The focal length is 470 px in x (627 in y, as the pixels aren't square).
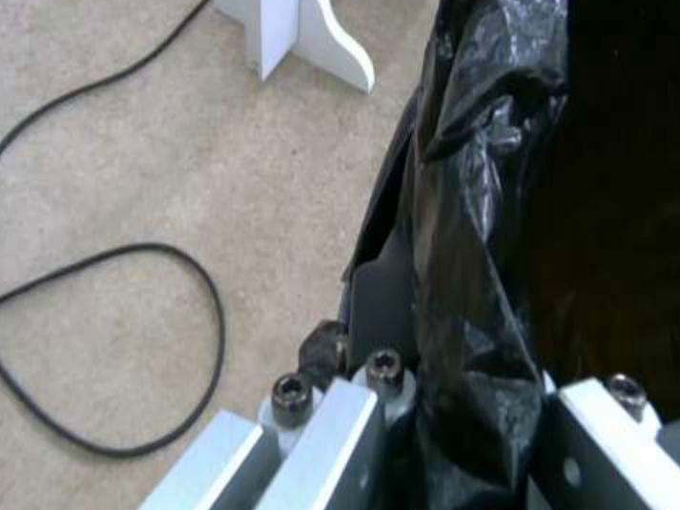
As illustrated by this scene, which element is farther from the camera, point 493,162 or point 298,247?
point 298,247

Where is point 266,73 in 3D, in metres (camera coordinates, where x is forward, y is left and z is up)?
(0.719, 0.110, 0.207)

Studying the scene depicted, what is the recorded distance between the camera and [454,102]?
9.6 cm

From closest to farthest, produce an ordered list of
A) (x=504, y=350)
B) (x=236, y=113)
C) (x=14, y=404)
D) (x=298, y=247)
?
(x=504, y=350)
(x=14, y=404)
(x=298, y=247)
(x=236, y=113)

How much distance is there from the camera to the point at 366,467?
0.276 ft

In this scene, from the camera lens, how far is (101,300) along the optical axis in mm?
555

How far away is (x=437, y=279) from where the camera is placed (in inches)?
3.61

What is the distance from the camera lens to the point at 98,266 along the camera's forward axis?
0.573m

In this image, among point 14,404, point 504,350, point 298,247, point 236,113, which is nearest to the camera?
point 504,350

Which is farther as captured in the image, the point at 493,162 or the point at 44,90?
the point at 44,90

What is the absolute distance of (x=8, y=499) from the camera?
1.499ft

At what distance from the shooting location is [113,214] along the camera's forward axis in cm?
60.8

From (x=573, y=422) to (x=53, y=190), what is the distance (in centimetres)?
67.3

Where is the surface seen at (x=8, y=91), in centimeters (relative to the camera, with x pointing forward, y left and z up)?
(67.6, 45.5, 16.9)

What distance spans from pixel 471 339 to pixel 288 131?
0.648 meters

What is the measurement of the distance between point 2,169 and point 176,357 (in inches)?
12.07

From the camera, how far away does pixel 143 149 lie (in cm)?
65.9

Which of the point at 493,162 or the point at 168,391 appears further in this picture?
the point at 168,391

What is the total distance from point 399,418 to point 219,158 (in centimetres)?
61.6

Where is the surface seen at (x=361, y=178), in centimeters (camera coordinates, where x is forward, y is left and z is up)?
(68.2, -3.3, 8.4)

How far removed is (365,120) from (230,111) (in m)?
0.206

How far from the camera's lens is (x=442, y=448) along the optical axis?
0.284ft

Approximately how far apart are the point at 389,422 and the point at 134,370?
493mm
